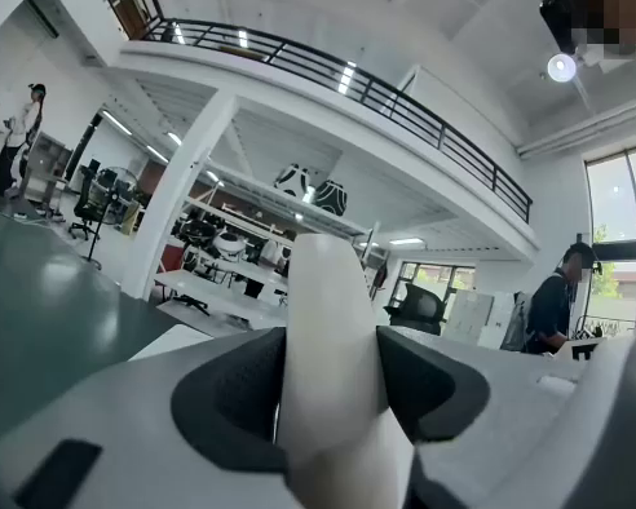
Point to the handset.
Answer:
[328,311]

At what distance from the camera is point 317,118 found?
174.4cm

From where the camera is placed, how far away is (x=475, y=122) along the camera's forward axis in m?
2.40

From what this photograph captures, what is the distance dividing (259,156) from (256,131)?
947 millimetres

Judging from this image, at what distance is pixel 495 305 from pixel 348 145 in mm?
3339

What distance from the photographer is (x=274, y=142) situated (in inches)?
114.52

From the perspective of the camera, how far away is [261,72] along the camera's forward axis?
153.8cm

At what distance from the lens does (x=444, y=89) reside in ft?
7.59

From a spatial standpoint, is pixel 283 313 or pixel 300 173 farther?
pixel 283 313

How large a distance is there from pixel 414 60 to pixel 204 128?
151.10 inches

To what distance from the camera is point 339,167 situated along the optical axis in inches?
102.19

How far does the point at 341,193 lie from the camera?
6.674 feet

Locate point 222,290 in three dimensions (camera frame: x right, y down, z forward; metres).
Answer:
(-1.146, 0.447, 2.263)

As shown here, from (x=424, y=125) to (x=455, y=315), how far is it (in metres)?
3.45

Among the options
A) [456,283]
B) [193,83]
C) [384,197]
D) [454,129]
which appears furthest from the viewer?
[456,283]

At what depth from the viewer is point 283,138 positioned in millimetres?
2697

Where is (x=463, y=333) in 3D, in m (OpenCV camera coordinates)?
(2.526, 1.490, 2.864)

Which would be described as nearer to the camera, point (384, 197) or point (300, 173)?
point (300, 173)
